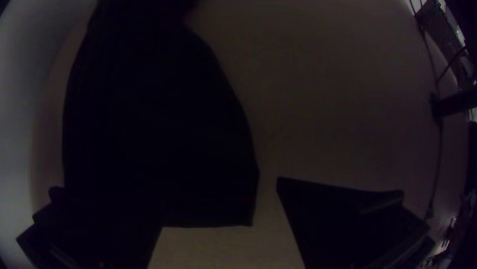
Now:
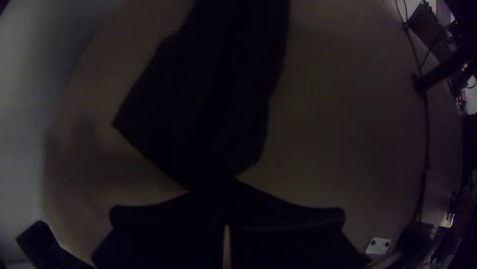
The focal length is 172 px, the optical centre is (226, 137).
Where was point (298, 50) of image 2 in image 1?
[279, 75]
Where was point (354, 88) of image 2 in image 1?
[359, 135]
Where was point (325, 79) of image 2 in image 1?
[317, 125]
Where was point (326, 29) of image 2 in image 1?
[325, 34]
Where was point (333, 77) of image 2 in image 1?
[330, 121]
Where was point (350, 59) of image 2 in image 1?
[358, 83]
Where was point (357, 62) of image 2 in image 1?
[369, 88]
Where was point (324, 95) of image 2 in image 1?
[312, 154]
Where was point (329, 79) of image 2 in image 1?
[324, 125]
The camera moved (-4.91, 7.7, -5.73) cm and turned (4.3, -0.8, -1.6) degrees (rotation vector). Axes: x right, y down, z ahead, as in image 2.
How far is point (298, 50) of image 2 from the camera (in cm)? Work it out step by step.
Same point in image 1: (279, 75)
Lens distortion: too large to triangulate
Estimated depth ≈ 19.9 cm
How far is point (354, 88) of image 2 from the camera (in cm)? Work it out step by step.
Same point in image 1: (359, 135)
Lens distortion: too large to triangulate
Estimated depth ≈ 17.9 cm
